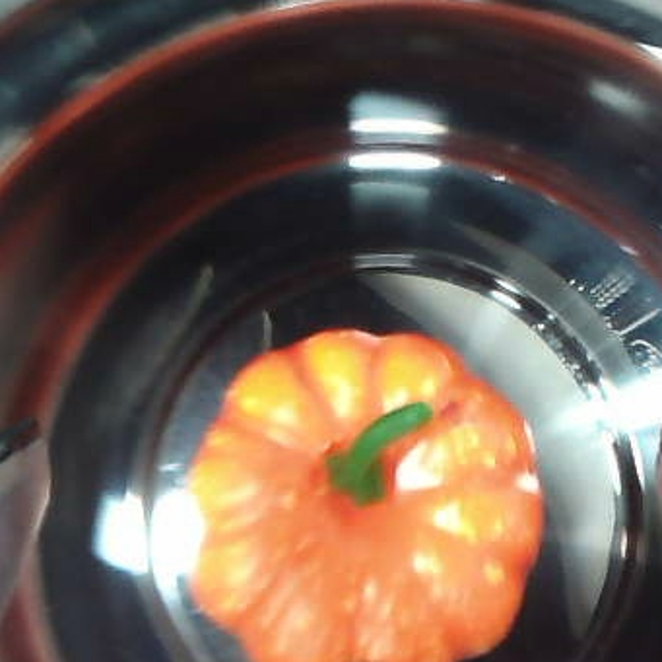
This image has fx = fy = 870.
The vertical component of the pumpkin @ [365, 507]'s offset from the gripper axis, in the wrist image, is 0.03m down.
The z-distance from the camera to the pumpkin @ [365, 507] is 0.17m.
